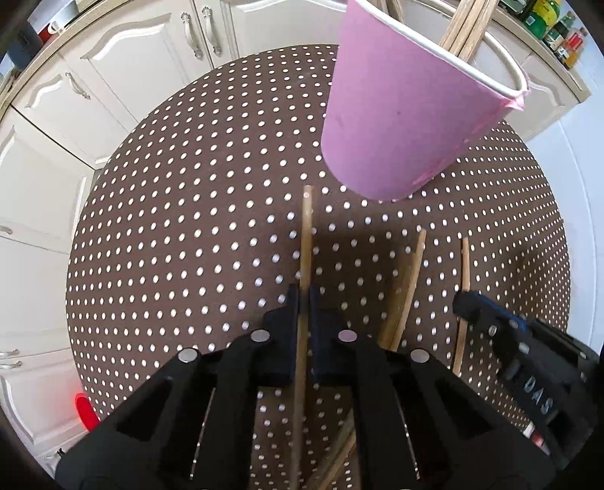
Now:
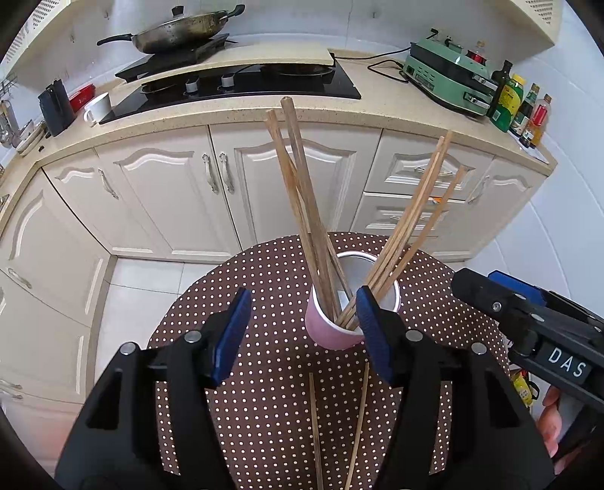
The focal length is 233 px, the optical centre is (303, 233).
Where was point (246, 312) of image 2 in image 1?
on the gripper
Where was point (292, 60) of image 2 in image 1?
out of view
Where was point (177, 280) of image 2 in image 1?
hidden
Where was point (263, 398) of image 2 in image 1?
hidden
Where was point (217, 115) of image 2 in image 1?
out of view
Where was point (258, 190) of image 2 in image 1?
[252, 48]
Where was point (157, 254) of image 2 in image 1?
hidden
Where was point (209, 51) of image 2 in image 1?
out of view
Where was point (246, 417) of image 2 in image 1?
hidden
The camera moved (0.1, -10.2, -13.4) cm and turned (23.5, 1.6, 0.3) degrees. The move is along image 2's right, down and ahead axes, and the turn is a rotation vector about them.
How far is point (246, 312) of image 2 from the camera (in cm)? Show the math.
Match in image 1: it moves with the camera, so can't triangulate
Depth: about 11.0 cm
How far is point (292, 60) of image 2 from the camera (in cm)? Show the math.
Match in image 1: out of view, so can't triangulate
Depth: about 45.1 cm
